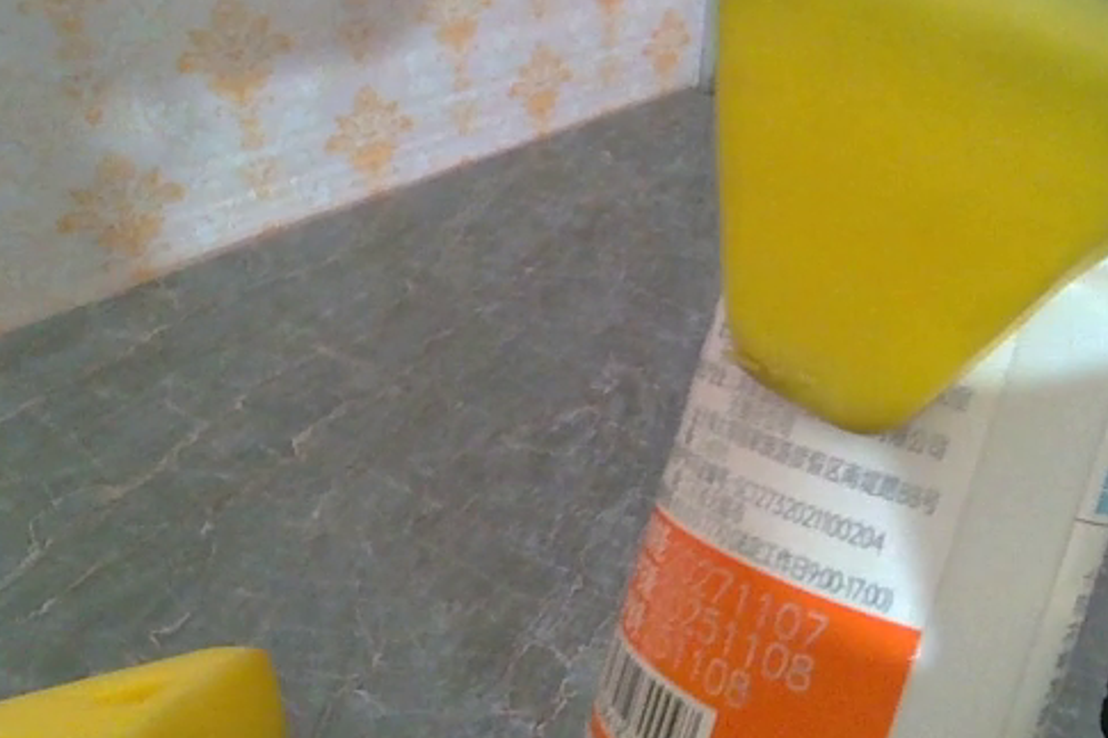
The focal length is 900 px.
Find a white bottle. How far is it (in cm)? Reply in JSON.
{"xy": [853, 608], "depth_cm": 7.5}
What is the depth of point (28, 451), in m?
0.35
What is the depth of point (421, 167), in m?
0.57
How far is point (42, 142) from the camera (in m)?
0.40
